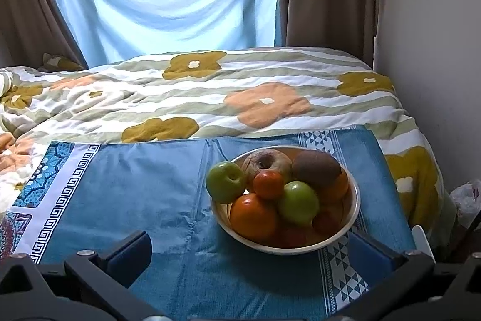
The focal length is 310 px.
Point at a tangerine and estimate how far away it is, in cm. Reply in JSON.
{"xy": [253, 217], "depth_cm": 35.8}
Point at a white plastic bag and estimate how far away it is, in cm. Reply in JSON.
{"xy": [470, 196], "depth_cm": 75.1}
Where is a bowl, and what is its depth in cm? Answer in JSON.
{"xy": [348, 207], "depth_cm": 40.2}
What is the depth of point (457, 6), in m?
0.759
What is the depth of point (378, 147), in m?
0.521
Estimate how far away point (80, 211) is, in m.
0.447
